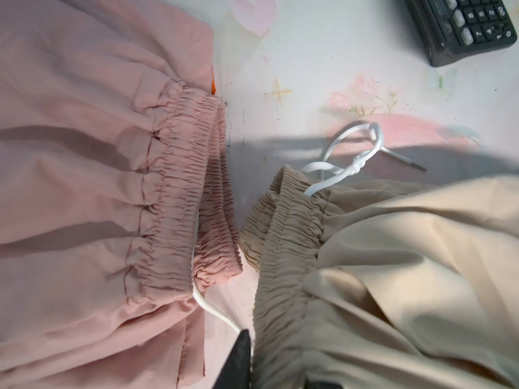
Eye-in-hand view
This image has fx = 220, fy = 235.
| Fingers up or down in cam image for the black calculator | Up. |
| horizontal and vertical fingertip correction for the white drawstring @ 376,134 | Right: 116 mm, up: 50 mm. |
| the black calculator offset from gripper (L/R) | Right: 211 mm. |
